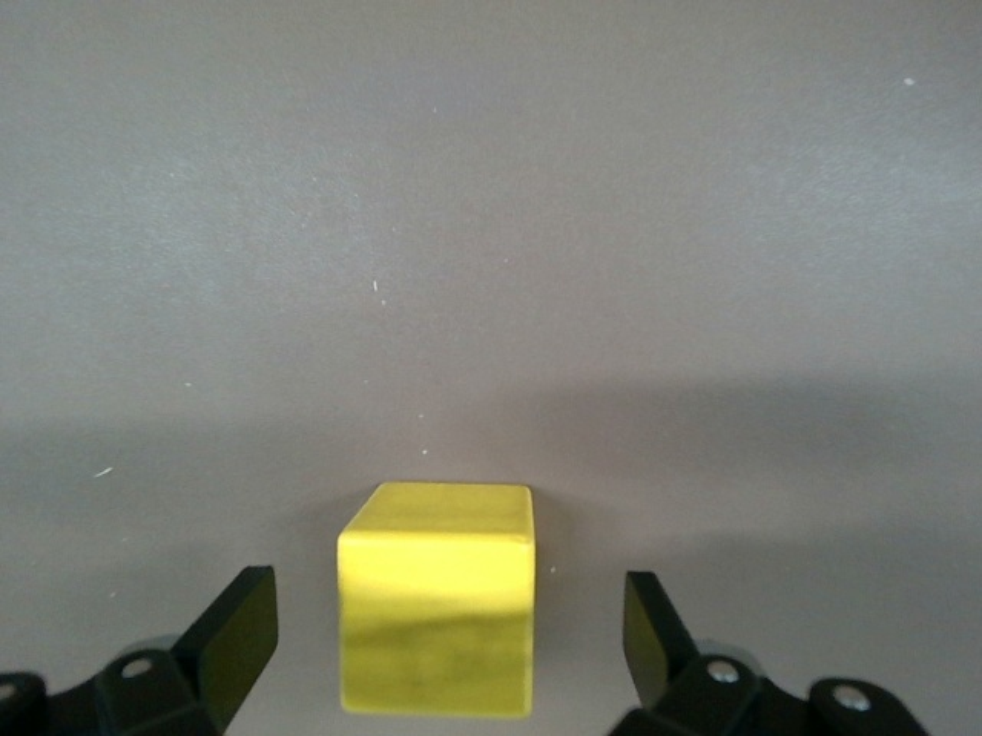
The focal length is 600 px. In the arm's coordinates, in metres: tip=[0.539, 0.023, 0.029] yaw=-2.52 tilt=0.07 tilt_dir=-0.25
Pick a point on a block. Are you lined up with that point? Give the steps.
Block: at (439, 594)
Where the gripper would land: (455, 586)
Offset right in the picture: about -0.002 m
Offset up in the picture: about 0.005 m
Picture right, in the arm's axes = (cos(yaw), sin(yaw)) = (cos(-2.52), sin(-2.52)) = (-0.813, -0.582)
Picture up, in the arm's axes = (-sin(yaw), cos(yaw)) = (0.582, -0.813)
Move = offset right * picture right + offset up * picture up = -0.002 * (-0.813, -0.582) + 0.005 * (0.582, -0.813) = (0.005, -0.003) m
Target = tip + move = (0.539, 0.023) + (0.005, -0.003) = (0.544, 0.020) m
Distance to move = sqrt(0.005^2 + (-0.003)^2) = 0.006 m
Lined up (within 0.02 m)? 0.006 < 0.02, so yes
